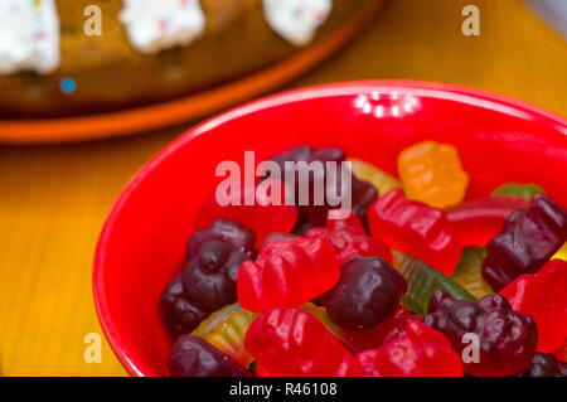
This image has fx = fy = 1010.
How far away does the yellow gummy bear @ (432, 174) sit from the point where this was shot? Roughly 20.5 centimeters.
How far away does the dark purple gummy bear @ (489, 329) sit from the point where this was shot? Roughly 16.6 centimeters.
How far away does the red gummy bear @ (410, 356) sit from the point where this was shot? Roughly 16.2 centimeters.
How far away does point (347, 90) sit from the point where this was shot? Roughly 21.9 centimeters.
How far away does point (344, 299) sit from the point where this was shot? Roughly 17.4 centimeters.
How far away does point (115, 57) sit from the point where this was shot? Roughly 25.8 centimeters.
